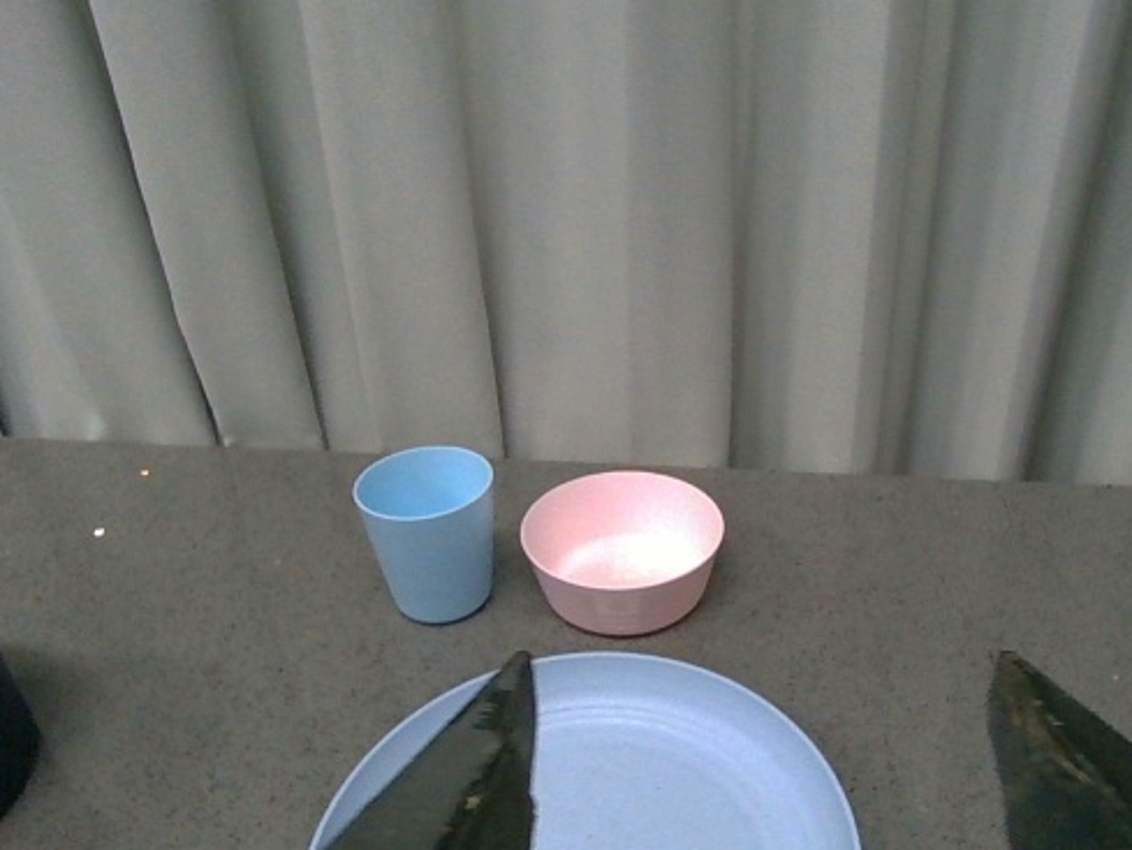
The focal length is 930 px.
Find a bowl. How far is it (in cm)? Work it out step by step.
Pixel: (619, 543)
Endpoints: (526, 553), (714, 553)
Size in the image = 714 - 526 = 188 px
Actual size: about 11.4 cm
Distance from the camera = focal length * actual size / size in the image = 930 * 11.4 / 188 = 56.4 cm
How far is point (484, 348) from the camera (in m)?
0.678
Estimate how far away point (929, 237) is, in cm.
64.4
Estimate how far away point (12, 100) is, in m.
0.583
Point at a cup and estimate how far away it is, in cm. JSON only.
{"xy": [424, 526], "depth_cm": 49.7}
